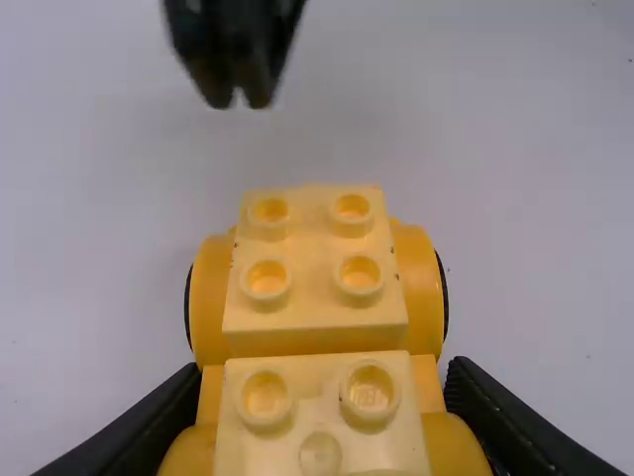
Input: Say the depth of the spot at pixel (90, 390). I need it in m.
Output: 0.104 metres.
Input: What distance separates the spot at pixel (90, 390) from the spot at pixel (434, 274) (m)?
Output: 0.096 metres.
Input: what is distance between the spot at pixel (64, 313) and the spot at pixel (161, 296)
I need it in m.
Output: 0.029 metres.
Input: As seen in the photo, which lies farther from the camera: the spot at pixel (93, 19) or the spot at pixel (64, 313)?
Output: The spot at pixel (93, 19).
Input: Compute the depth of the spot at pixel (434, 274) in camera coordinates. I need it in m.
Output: 0.089 metres.
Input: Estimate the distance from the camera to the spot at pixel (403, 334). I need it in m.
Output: 0.072 metres.
